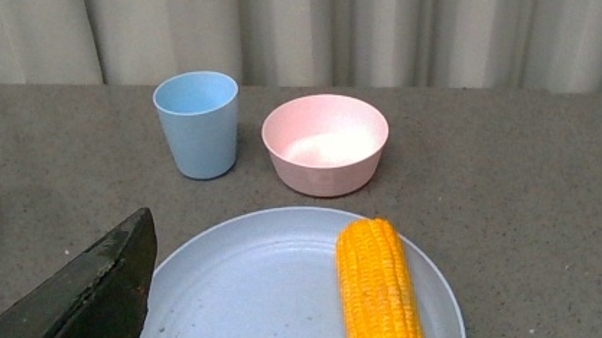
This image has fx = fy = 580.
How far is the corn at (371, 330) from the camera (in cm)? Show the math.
Actual size ≈ 4.6 cm
Endpoints: (346, 335), (419, 322)
Apparent size = sqrt((419 - 346)^2 + (335 - 322)^2) = 74 px
Distance from the camera = focal length * actual size / apparent size = 580 * 4.6 / 74 = 36.1 cm
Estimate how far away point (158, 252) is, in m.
0.470
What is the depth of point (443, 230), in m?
0.485
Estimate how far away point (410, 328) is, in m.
0.349
